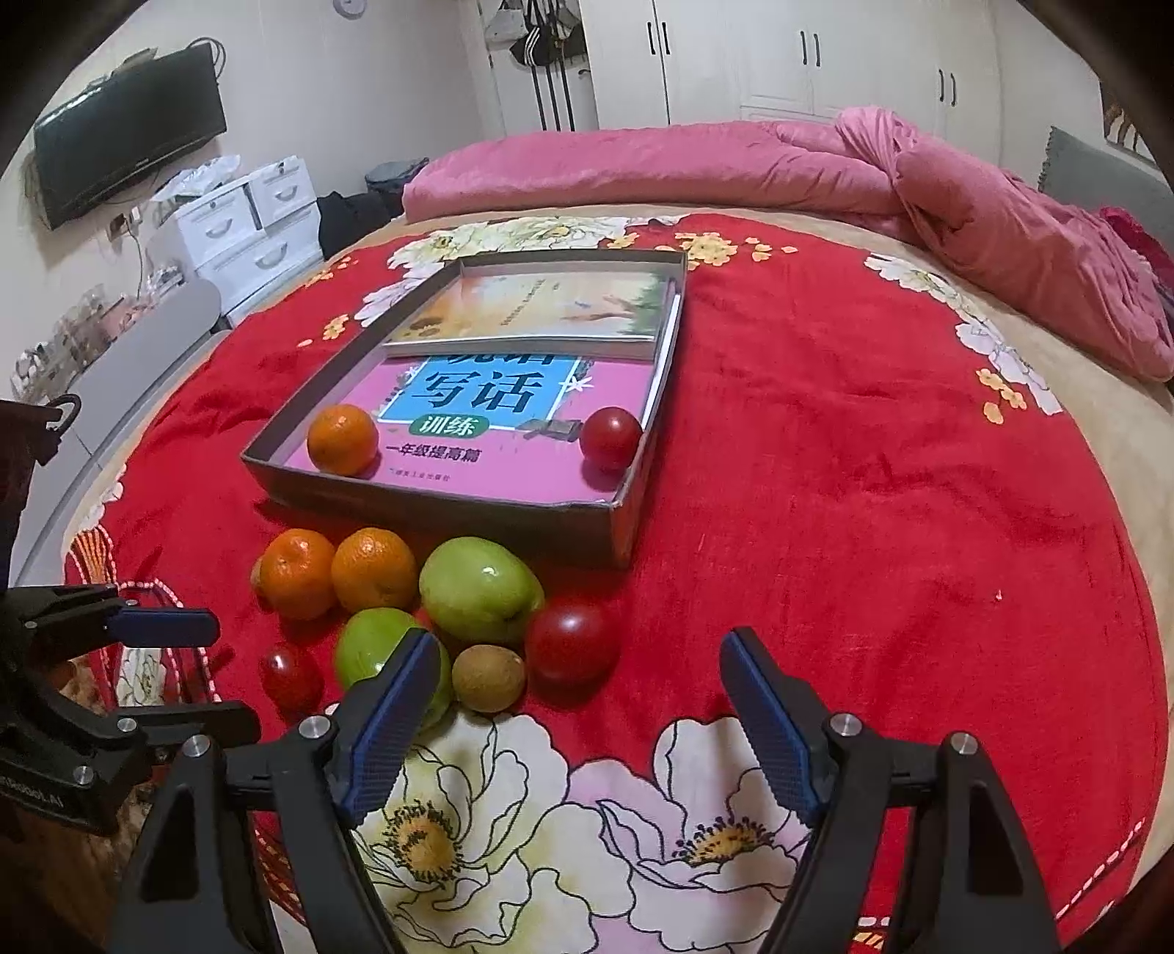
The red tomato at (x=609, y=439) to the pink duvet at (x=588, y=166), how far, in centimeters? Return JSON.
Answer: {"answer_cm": 68.4}
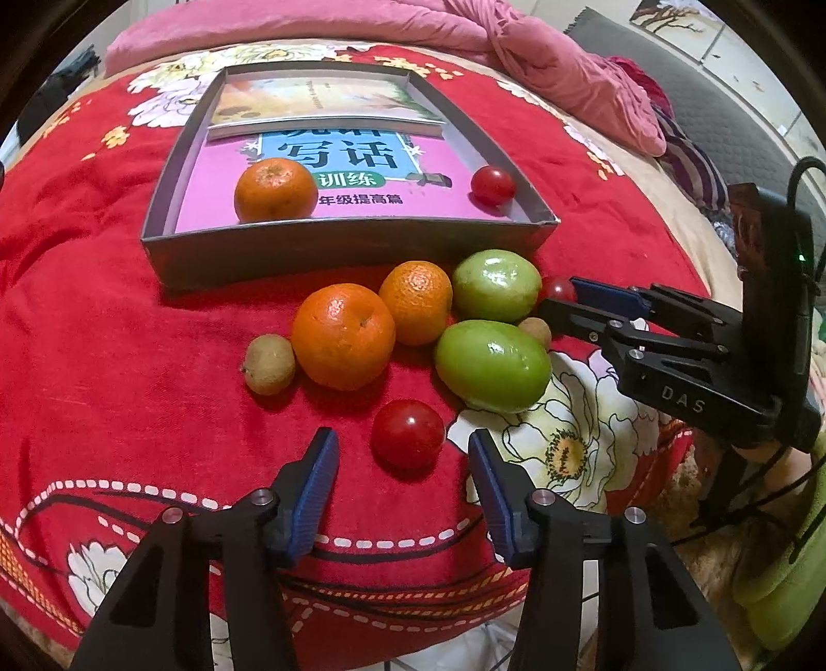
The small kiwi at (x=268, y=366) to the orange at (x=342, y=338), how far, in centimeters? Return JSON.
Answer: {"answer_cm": 3.1}
